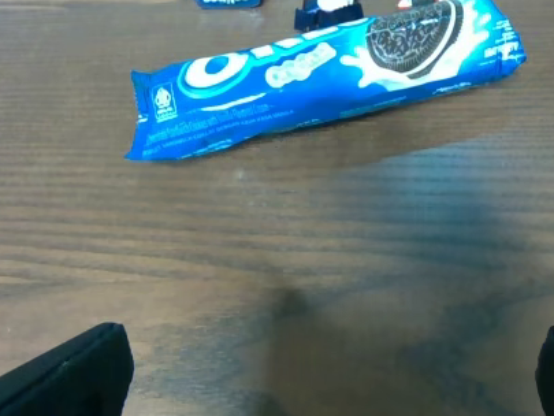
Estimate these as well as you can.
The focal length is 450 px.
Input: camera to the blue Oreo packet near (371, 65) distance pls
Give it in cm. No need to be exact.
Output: 19
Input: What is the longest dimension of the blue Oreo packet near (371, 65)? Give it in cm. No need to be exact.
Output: 17
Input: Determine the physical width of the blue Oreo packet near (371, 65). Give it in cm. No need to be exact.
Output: 4
